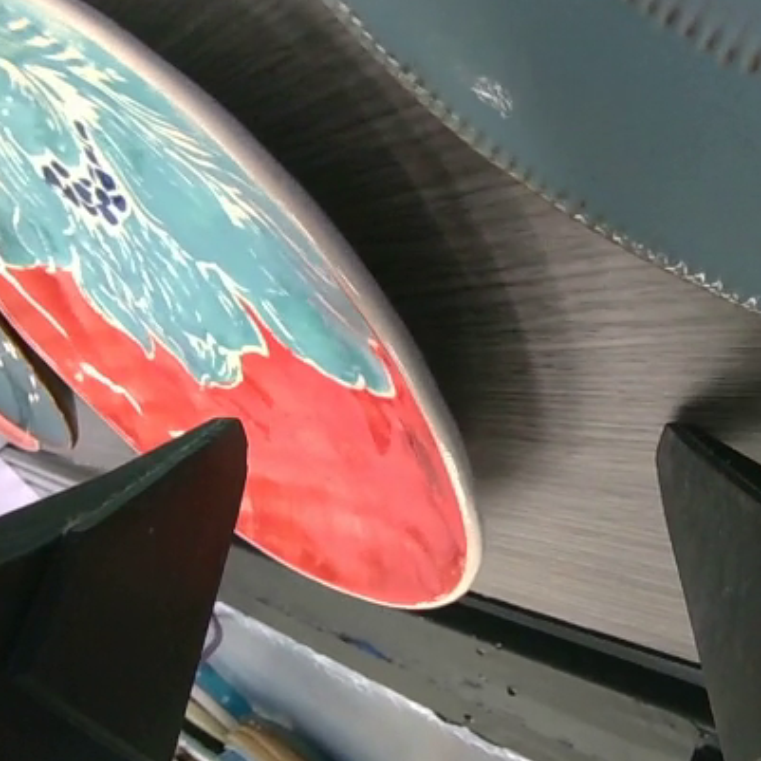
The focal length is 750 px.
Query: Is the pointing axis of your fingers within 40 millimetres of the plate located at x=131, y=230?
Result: nope
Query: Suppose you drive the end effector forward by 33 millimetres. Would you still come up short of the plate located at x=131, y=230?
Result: yep
